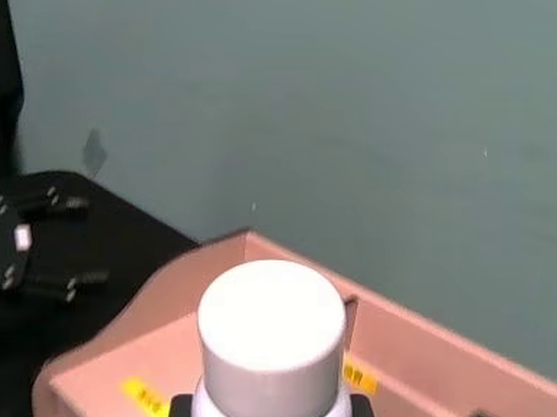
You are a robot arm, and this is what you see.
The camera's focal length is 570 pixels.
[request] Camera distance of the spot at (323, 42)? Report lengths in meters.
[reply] 0.531 m
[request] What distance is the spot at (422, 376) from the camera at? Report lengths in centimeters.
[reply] 36.0 cm
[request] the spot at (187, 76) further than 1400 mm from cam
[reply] no
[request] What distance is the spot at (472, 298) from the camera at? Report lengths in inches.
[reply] 19.1 in
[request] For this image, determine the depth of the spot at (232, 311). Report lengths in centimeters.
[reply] 12.5 cm
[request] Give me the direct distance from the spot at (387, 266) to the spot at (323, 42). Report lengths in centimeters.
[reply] 21.6 cm
